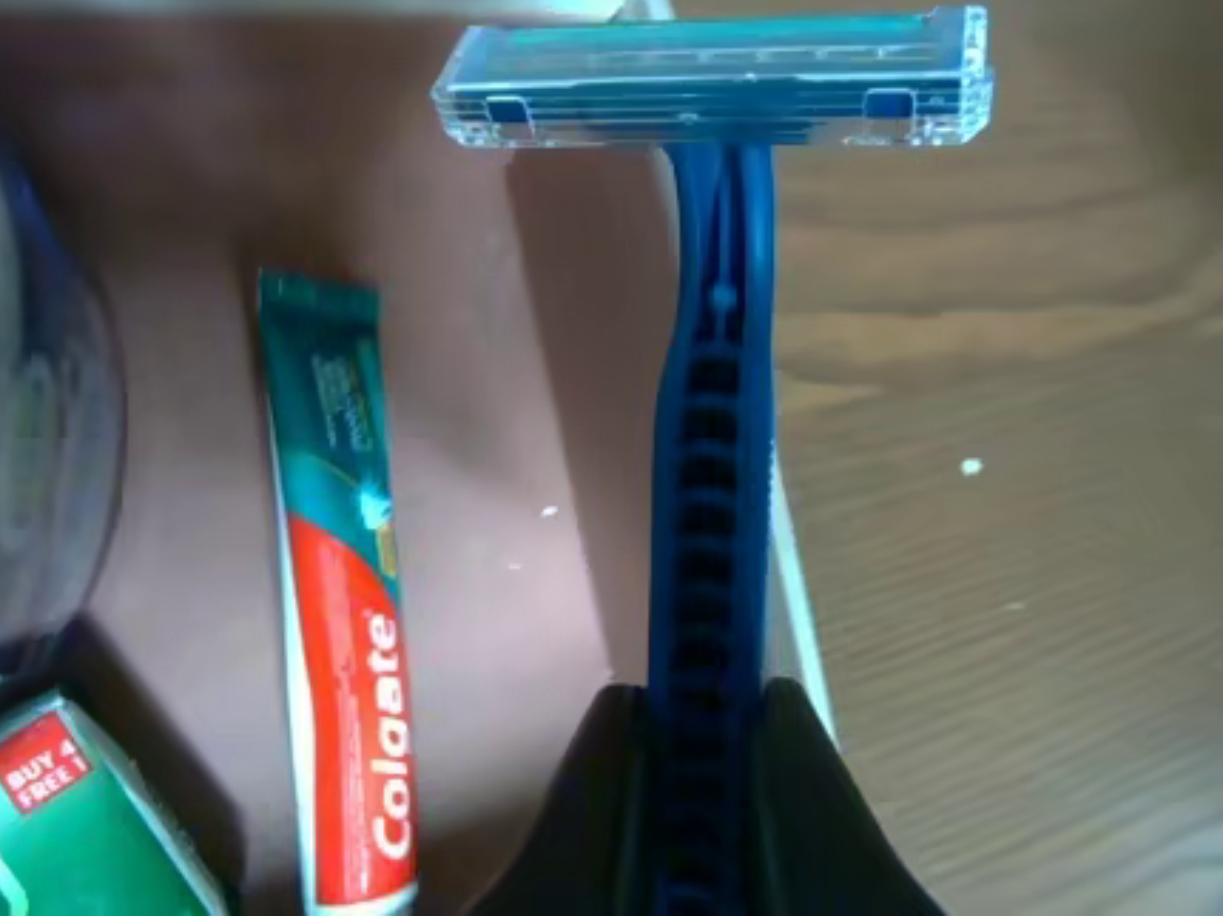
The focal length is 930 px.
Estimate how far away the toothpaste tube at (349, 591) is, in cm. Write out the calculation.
Physical size ≈ 2.0 cm
Opposite edges: (286, 597), (396, 588)
Size in pixels = √((396 − 286)² + (597 − 588)²) = 110 px
Distance from the camera = focal length × physical size / size in pixels = 930 × 2.0 / 110 = 16.9 cm
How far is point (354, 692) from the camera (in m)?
0.17
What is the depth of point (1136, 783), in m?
0.29
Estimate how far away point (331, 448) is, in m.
0.17
